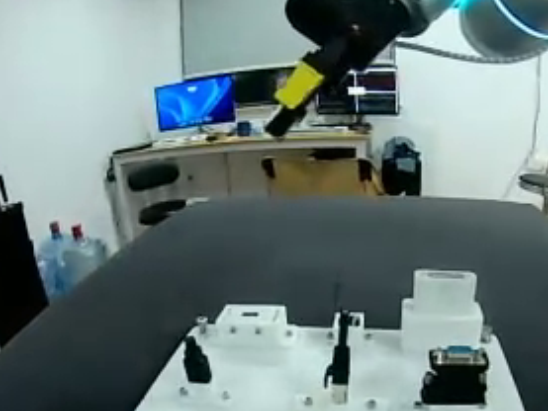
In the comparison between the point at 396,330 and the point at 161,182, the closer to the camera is the point at 396,330.
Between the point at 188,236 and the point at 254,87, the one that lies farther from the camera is the point at 254,87.
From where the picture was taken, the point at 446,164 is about 289 centimeters away.
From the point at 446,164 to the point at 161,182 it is 196 centimeters.
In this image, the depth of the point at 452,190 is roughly 291 centimeters.
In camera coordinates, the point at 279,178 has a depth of 187 centimeters.
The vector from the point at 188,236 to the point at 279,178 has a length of 125 centimeters.
